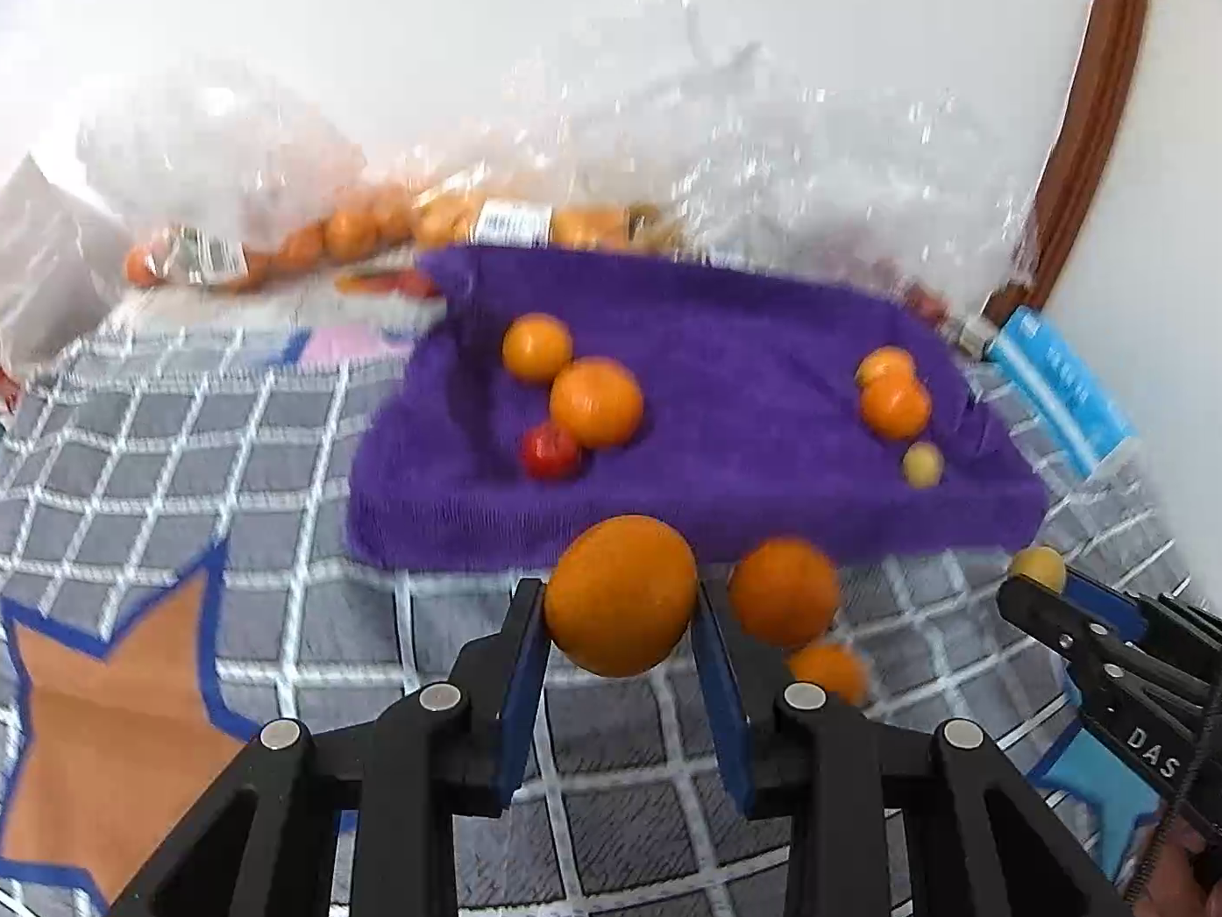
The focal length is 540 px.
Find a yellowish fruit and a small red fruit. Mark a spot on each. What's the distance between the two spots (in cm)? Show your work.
Yellowish fruit: pixel (1039, 569), depth: about 15.8 cm
Small red fruit: pixel (550, 451), depth: about 21.5 cm
Gap in the image plane: about 19.4 cm
Depth gap = 21.5 - 15.8 = 5.7 cm
Distance = sqrt(gap in the image plane^2 + depth gap^2) = sqrt(19.4^2 + 5.7^2) = 20.2 cm
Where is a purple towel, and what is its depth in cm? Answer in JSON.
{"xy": [717, 499], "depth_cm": 19.1}
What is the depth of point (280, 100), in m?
0.21
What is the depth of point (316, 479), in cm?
20.0
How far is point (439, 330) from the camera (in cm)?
22.4
